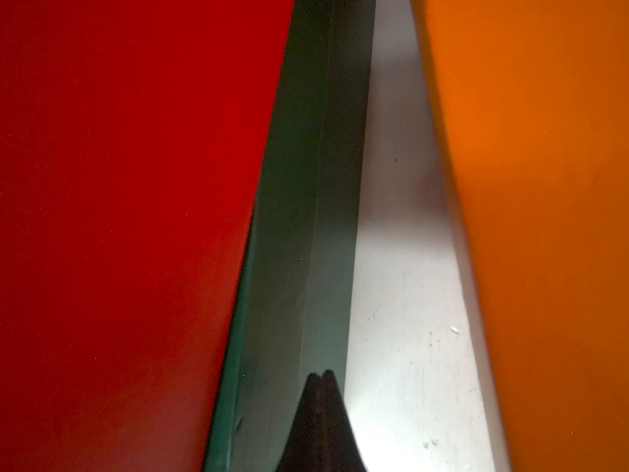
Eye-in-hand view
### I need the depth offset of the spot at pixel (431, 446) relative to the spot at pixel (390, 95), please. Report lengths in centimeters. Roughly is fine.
-3 centimeters

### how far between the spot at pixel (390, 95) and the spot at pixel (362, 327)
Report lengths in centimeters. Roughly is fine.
16 centimeters

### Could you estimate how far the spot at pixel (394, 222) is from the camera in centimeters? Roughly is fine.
18 centimeters

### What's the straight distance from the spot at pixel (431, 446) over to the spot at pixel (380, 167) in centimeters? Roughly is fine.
17 centimeters

